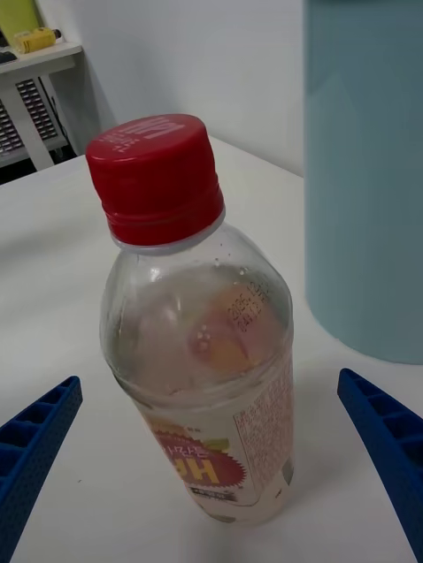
Is distance camera to the bottle @ <206, 353> smaller than 0.04 metres?
Answer:
No
Estimate the distance between the camera and the surface at <147, 113>. Use a full sentence.
Answer:
The depth of the surface at <147, 113> is 0.936 metres.
The surface at <280, 437> is it farther from camera than the surface at <61, 493>?
Answer:
No
Is the gap between the camera and the surface at <288, 183> smaller than 0.7 metres?
Answer:
Yes
Need to know the nearer one: the surface at <96, 107> or the surface at <50, 223>. Use a full sentence.
Answer:
The nearer to the camera, of the surface at <96, 107> and the surface at <50, 223>, is the surface at <50, 223>.
how far away is the bottle @ <206, 353> from the surface at <61, 493>
Use a full sentence.
Answer:
The real-world distance between the surface at <61, 493> and the bottle @ <206, 353> is approximately 0.197 metres.
how far is the surface at <288, 183> from the surface at <28, 226> in real life
Use a full sentence.
Answer:
The Euclidean distance from the surface at <28, 226> to the surface at <288, 183> measures 0.382 metres.
Depth reading at the surface at <28, 226>? Use a full sentence.
Answer:
The surface at <28, 226> has a depth from the camera of 0.511 metres.
